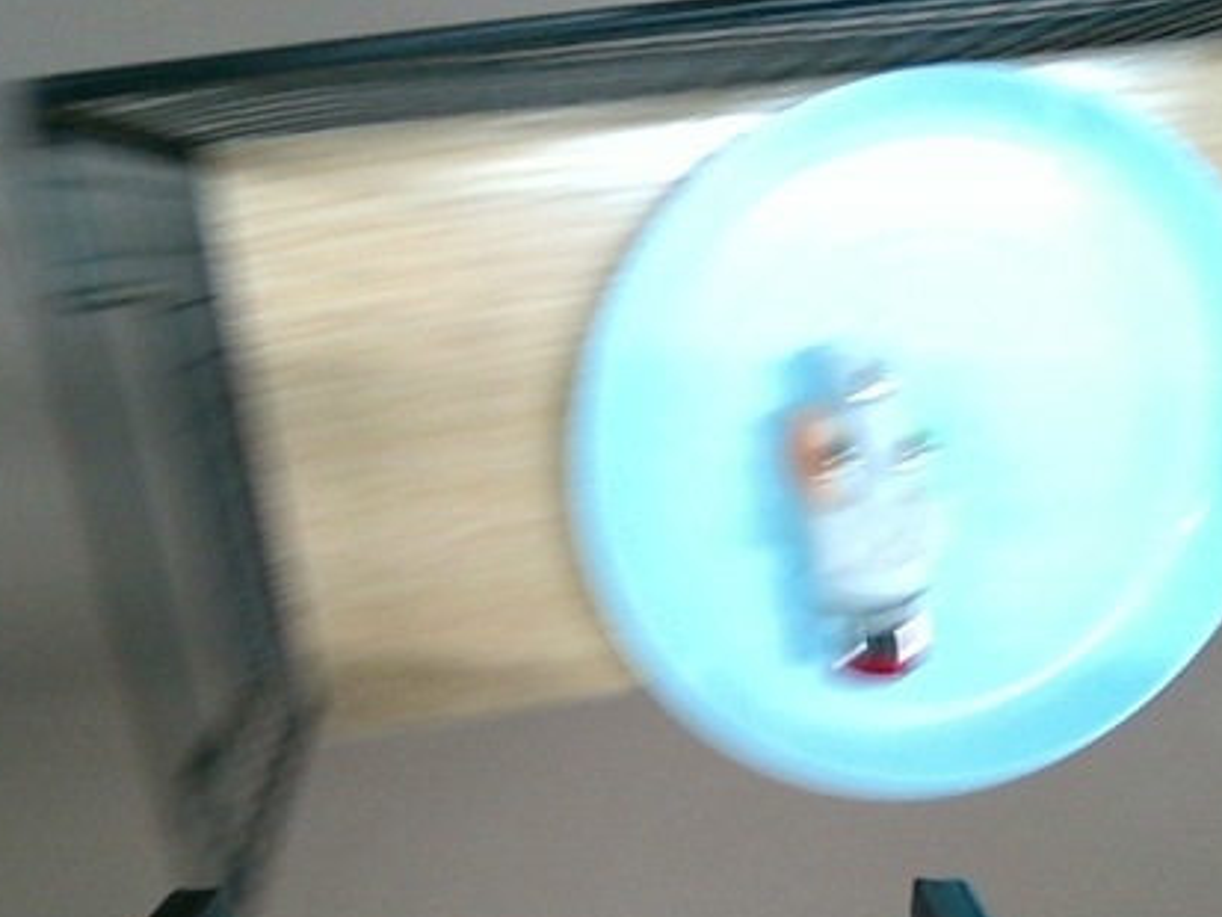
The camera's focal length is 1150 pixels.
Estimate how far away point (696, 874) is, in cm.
51.0
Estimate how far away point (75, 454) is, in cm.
43.4
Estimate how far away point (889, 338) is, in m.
0.293
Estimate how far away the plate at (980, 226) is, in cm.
29.5
